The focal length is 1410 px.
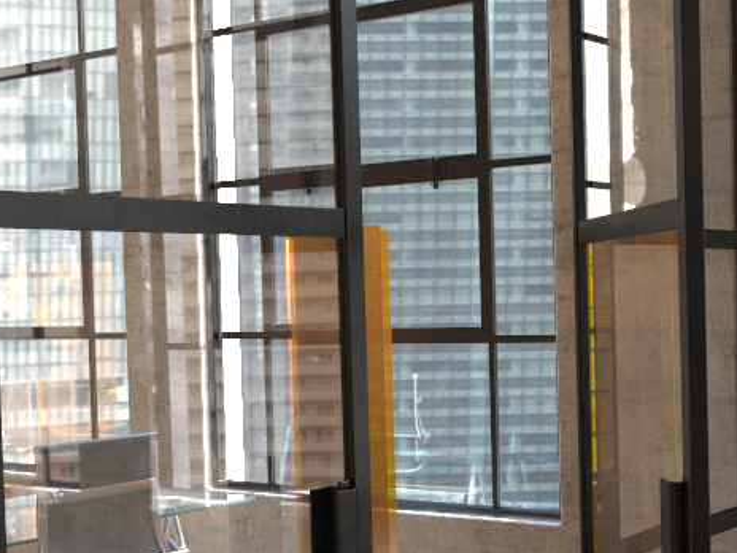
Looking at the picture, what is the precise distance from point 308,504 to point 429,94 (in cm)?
300

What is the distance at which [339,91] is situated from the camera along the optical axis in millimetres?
2531

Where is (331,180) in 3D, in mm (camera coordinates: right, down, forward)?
(-64, -169, 2512)

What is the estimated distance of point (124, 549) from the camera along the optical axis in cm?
212

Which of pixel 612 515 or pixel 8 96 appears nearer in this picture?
pixel 8 96

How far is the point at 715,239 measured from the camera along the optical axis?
3673 millimetres

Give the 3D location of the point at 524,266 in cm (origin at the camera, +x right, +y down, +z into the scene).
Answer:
(55, -4, 496)

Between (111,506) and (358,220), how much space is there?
72cm

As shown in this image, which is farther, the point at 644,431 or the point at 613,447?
the point at 613,447

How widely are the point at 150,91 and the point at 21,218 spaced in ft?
1.05

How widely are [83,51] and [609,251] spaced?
1244mm

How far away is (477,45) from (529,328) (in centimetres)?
103

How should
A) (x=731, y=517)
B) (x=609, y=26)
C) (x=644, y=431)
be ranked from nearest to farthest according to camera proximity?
(x=644, y=431) < (x=609, y=26) < (x=731, y=517)

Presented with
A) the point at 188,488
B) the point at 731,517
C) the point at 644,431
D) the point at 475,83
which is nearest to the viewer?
the point at 188,488

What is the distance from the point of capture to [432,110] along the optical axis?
521cm

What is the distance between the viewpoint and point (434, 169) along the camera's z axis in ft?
17.0

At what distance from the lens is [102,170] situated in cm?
212

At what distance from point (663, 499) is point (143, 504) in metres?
0.91

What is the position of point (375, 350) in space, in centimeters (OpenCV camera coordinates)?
(2, 23, 430)

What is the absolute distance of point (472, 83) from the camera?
5.10 meters

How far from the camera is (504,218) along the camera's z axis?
5011 millimetres

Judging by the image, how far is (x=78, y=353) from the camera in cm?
207

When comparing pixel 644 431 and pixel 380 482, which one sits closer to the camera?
pixel 644 431
